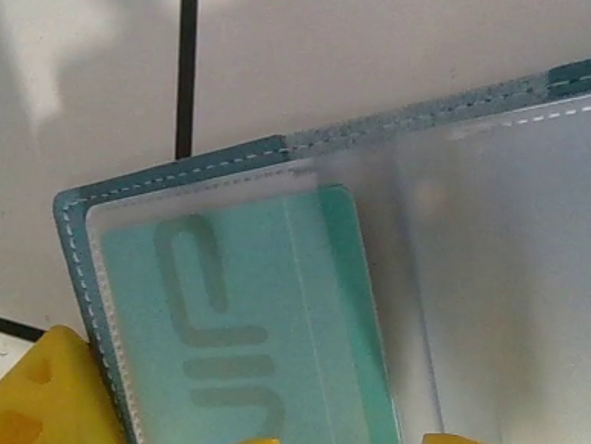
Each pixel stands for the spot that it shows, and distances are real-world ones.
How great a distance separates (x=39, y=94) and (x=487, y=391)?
0.110m

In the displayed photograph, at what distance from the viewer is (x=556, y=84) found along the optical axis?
88mm

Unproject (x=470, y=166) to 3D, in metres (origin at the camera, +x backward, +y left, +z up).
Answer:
(-0.094, -0.028, 0.009)

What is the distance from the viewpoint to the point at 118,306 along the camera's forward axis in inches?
4.75

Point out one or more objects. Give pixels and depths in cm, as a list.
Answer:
- teal card [245, 331]: 10.8 cm

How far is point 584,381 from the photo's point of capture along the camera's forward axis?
3.54 inches

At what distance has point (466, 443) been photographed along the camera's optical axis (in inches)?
3.23

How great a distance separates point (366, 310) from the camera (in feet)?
0.322

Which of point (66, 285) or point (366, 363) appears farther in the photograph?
point (66, 285)

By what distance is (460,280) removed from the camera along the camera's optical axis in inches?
3.78

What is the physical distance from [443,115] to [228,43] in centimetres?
4.2

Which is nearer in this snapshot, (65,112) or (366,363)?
(366,363)

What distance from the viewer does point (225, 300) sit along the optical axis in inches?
4.28

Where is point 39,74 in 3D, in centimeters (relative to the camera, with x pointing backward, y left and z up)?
(-13.5, 5.5, 3.2)

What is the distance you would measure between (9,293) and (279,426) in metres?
0.079

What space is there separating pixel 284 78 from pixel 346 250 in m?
0.033

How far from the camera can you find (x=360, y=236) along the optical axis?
0.318 ft

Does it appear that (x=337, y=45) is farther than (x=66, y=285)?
No
